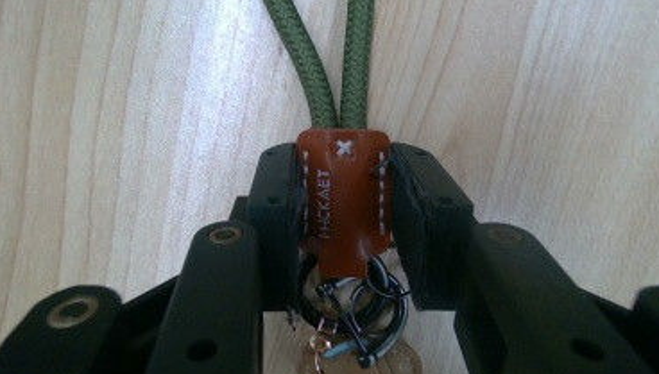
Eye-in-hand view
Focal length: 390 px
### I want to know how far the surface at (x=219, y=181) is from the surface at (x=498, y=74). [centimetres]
8.6

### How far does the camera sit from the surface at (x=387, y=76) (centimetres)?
11.0

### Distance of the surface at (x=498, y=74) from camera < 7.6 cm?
no

